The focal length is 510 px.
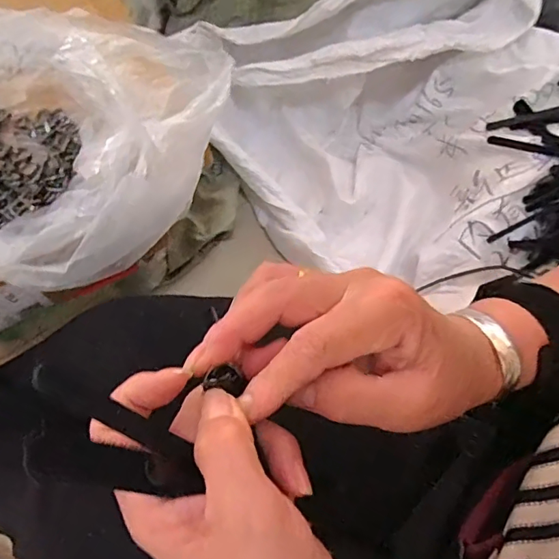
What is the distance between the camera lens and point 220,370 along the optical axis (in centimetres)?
21.4

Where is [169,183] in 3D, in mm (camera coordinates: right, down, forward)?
(-81, -69, 374)

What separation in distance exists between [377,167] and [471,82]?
16.0 cm

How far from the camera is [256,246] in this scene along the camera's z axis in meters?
0.806

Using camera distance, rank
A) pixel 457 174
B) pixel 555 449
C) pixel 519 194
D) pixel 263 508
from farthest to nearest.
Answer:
1. pixel 457 174
2. pixel 519 194
3. pixel 555 449
4. pixel 263 508

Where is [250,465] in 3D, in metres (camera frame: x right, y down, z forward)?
(-0.010, 0.067, 0.175)

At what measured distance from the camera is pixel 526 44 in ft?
2.479

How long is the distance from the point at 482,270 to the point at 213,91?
1.533 feet

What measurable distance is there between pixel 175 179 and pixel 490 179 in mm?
501

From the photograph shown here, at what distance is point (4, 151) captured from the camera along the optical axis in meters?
0.433

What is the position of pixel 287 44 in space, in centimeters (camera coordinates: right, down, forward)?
(0.7, -31.8, 73.6)

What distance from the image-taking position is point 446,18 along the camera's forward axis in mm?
788

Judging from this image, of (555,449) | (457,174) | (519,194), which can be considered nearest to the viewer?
(555,449)

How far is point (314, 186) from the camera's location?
0.815 metres

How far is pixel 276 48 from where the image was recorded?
0.736m

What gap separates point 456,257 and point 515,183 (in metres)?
0.114

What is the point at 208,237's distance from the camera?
716mm

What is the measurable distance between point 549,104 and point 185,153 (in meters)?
0.574

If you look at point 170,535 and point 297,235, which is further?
point 297,235

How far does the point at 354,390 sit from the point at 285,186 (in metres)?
0.653

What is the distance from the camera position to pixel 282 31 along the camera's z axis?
73.5 centimetres

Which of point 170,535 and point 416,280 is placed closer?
point 170,535

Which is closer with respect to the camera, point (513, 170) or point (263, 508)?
point (263, 508)
